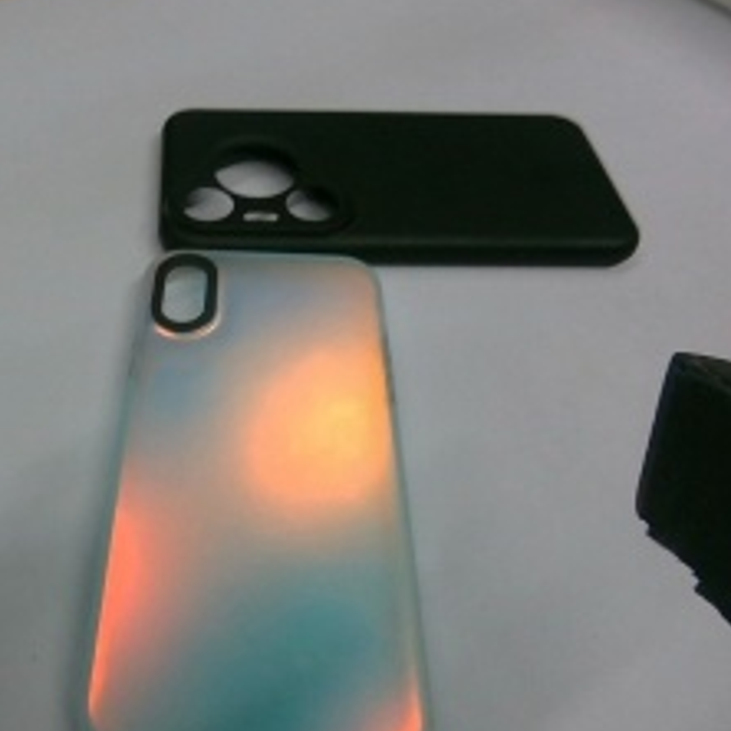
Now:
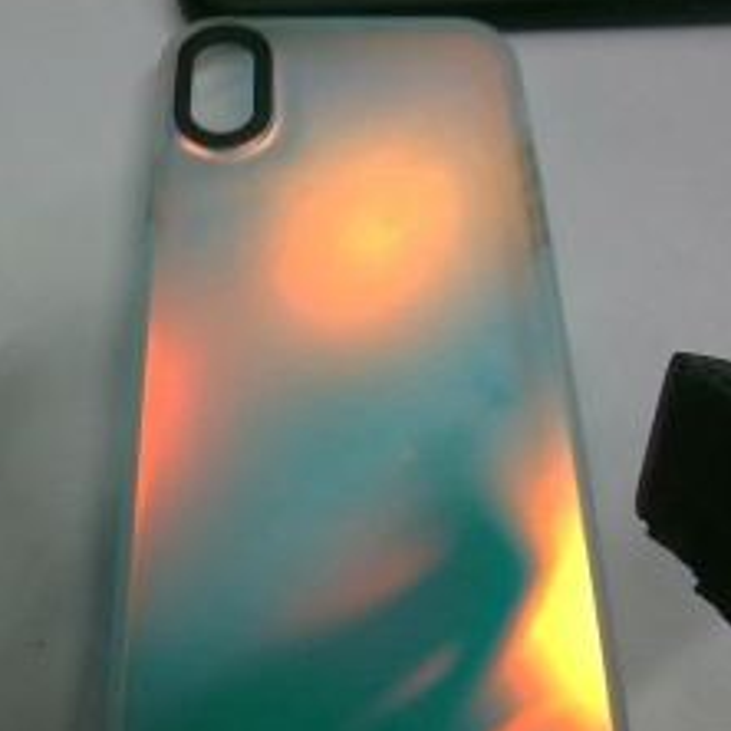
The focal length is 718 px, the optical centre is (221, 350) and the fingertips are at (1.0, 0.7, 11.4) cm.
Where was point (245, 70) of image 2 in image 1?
[200, 283]
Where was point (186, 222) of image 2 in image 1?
[155, 378]
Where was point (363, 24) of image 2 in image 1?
[281, 257]
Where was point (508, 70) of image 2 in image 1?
[374, 289]
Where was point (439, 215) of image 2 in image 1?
[327, 381]
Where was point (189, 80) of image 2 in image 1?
[162, 288]
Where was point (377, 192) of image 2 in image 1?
[286, 365]
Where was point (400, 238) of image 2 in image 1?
[301, 395]
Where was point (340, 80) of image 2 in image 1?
[264, 292]
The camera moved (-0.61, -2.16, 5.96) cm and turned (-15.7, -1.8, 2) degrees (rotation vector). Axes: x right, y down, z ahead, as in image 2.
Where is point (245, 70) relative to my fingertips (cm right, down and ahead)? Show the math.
In image 1: (200, 283)
Lens distortion: small
Corrected for the turn = (200, 283) rotated by (15.7, 1.8, -2) degrees = (216, 74)
Disparity in x = 216 - 245 = -29 px
Pixels from centre = 216 - 221 = -5 px
Depth = (focal length * move right - pixels from centre * move ahead) / disparity = (718 * (-0.61) - (-5) * 5.96) / (-29) = (-437.98 - (-29.8)) / (-29) = -408.18 / (-29) = 14.1 cm
Right of the camera = (x - centre x) * depth / focal length = (245 - 221) * 14.1 / 718 = 0.5 cm
Down from the camera = (y - centre y) * depth / focal length = (70 - 350) * 14.1 / 718 = -5.5 cm
From the fingertips = (right, down, depth) - fingertips = (0.5, -5.5, 14.1) - (1.0, 0.7, 11.4) = (-0.5, -6.2, 2.7) cm
Between the fingers? no
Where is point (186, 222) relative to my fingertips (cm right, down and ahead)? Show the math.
In image 1: (155, 378)
Lens distortion: small
Corrected for the turn = (155, 378) rotated by (15.7, 1.8, -2) degrees = (174, 180)
Disparity in y = 180 - 222 = -42 px
Pixels from centre = 180 - 350 = -170 px
Depth = (focal length * move down - pixels from centre * move ahead) / disparity = (718 * (-2.16) - (-170) * 5.96) / (-42) = (-1550.88 - (-1013.2)) / (-42) = -537.68 / (-42) = 12.8 cm
Right of the camera = (x - centre x) * depth / focal length = (186 - 221) * 12.8 / 718 = -0.6 cm
Down from the camera = (y - centre y) * depth / focal length = (222 - 350) * 12.8 / 718 = -2.3 cm
From the fingertips = (right, down, depth) - fingertips = (-0.6, -2.3, 12.8) - (1.0, 0.7, 11.4) = (-1.6, -3.0, 1.4) cm
Between the fingers? no
